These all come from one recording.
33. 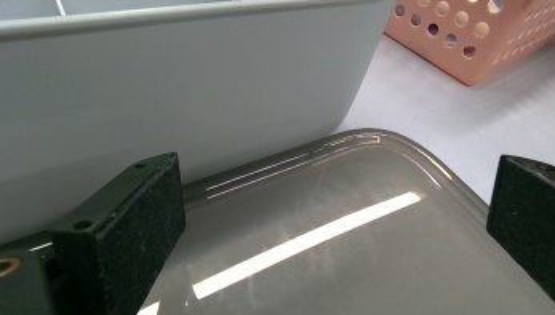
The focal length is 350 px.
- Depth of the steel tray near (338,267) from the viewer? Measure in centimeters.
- roughly 13.0 cm
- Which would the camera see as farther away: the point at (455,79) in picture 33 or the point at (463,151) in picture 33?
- the point at (455,79) in picture 33
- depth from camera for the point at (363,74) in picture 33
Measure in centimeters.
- roughly 15.7 cm
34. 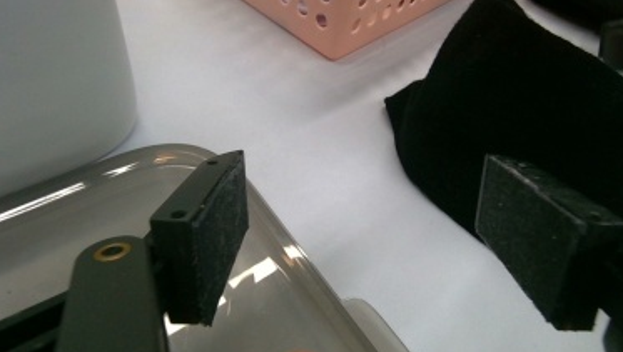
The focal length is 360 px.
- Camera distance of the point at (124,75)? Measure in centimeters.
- roughly 14.4 cm
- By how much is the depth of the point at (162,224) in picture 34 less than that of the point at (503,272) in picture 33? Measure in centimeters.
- 7.0 cm
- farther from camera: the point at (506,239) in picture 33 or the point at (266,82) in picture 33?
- the point at (266,82) in picture 33
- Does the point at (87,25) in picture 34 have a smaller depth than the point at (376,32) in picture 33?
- yes
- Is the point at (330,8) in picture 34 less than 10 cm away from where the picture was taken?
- no
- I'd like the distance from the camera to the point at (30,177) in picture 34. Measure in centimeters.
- roughly 13.9 cm
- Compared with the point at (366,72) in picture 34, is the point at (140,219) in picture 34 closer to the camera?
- yes
